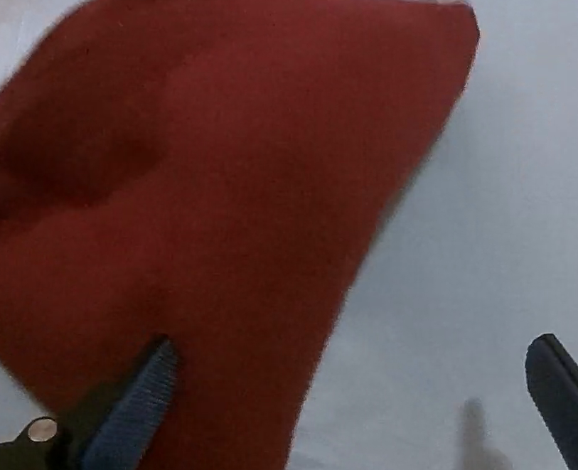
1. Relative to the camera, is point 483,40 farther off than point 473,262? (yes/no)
Yes
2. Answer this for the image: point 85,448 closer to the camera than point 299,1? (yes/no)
Yes
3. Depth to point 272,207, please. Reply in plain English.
Looks like 126 mm.
